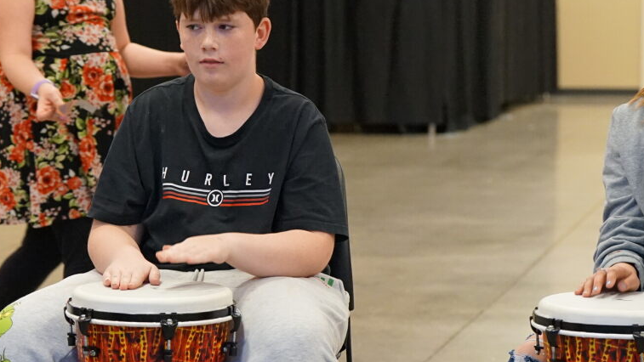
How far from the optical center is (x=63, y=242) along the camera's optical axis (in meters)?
3.67

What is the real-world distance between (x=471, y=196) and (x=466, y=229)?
110cm

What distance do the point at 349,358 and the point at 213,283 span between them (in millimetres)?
406

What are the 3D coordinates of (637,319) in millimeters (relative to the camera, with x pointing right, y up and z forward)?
(453, -200, 2179)

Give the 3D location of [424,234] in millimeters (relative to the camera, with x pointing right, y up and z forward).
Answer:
(450, -237, 6584)

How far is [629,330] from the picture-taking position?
7.16 ft

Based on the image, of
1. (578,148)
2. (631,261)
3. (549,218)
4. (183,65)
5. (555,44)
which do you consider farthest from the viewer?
(555,44)

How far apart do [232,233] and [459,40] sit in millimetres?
9177

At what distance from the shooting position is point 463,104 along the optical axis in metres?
11.6

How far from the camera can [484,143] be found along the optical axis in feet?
34.8

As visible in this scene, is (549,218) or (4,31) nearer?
(4,31)

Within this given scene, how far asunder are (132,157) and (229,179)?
18 centimetres

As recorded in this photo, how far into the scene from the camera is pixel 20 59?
348 centimetres

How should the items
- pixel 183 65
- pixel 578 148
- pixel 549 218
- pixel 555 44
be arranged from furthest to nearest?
pixel 555 44 > pixel 578 148 > pixel 549 218 > pixel 183 65

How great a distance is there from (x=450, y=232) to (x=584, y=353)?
175 inches

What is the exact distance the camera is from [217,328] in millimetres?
2277

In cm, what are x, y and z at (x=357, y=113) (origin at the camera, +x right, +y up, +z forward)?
(26, 50, 1115)

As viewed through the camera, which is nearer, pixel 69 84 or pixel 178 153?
pixel 178 153

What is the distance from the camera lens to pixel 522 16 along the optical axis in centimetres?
1377

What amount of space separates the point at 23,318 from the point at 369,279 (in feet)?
10.7

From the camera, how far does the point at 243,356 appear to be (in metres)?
2.34

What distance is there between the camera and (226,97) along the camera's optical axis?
2.60m

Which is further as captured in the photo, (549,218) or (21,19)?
(549,218)
